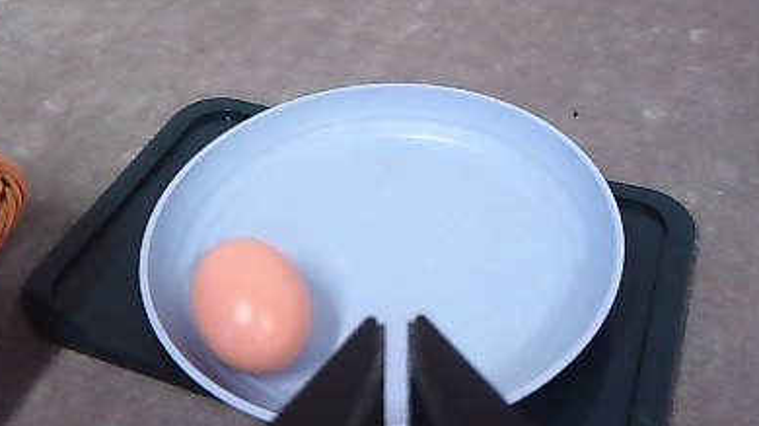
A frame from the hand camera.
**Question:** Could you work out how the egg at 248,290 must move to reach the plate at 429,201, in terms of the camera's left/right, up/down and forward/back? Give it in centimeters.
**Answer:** Right by 7.1cm, up by 2.7cm and forward by 8.1cm.

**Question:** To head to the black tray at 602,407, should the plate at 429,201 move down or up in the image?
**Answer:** Down.

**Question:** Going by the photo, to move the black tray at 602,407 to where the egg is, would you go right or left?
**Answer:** Left.

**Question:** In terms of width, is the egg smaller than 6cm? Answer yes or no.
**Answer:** Yes.

